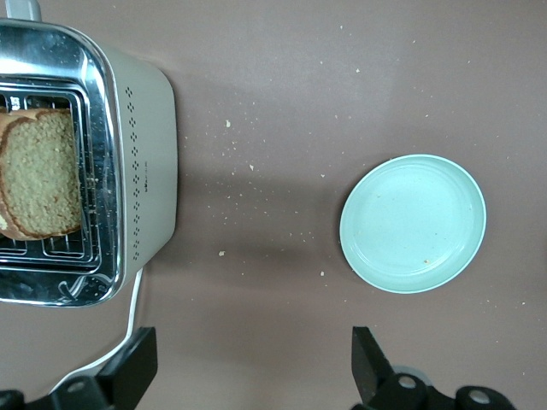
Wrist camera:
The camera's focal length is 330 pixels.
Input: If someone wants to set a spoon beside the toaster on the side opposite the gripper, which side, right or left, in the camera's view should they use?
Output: left
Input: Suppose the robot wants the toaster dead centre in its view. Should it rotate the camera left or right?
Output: left
